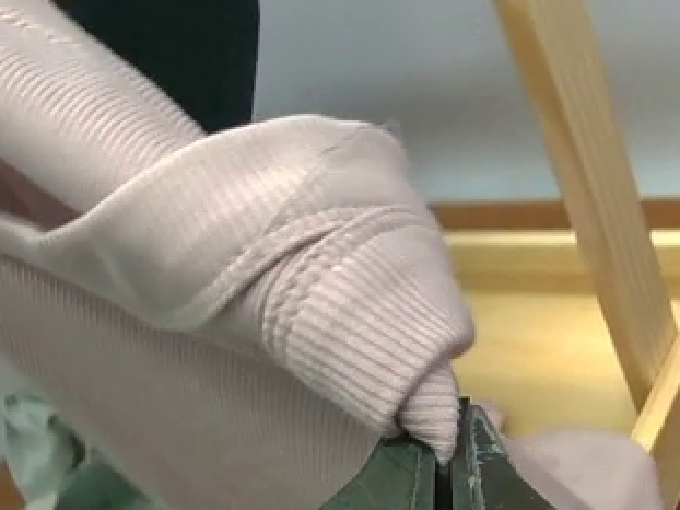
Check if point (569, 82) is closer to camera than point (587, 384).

yes

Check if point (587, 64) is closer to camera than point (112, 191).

no

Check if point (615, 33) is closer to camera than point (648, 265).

no

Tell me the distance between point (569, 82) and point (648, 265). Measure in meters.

Measured point to point, point (569, 82) and point (648, 265) are 0.120 m apart.

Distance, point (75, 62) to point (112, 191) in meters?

Taking depth into account, point (75, 62) and point (112, 191) are 0.029 m apart.

